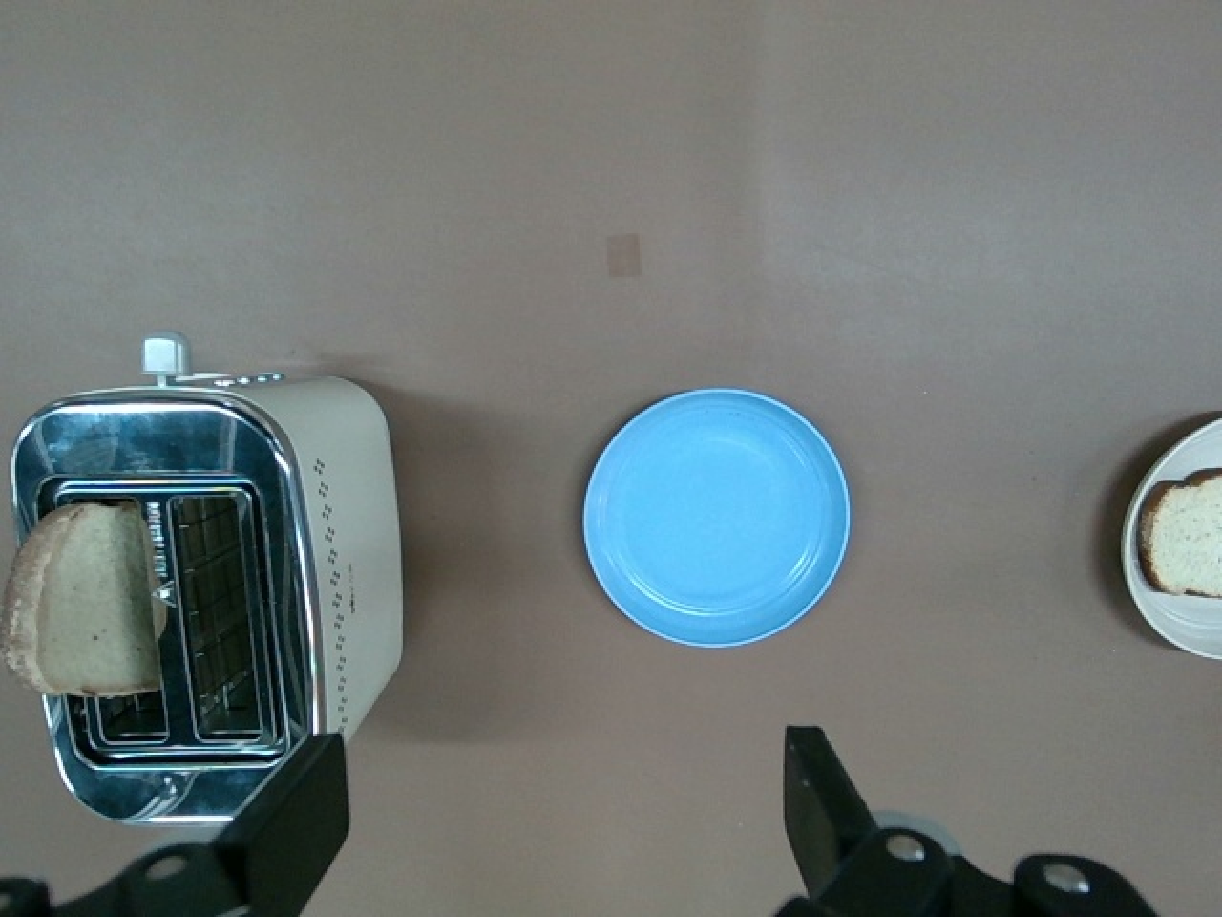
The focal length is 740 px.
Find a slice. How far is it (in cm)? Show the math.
Location: (83, 619)
Endpoints: (82, 503), (82, 694)
Span in pixels = 694 − 503 = 191 px
True span ≈ 9.6 cm
Depth = focal length × true span ÷ span in pixels = 740 × 9.6 ÷ 191 = 37.2 cm
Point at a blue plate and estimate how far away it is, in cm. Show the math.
Location: (718, 491)
Endpoints: (585, 518), (848, 518)
Span in pixels = 848 − 585 = 263 px
True span ≈ 19.9 cm
Depth = focal length × true span ÷ span in pixels = 740 × 19.9 ÷ 263 = 56.0 cm
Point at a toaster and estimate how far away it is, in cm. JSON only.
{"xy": [256, 476], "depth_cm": 38.1}
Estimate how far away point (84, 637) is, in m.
0.37
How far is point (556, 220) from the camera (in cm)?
53.3
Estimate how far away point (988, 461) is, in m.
0.57
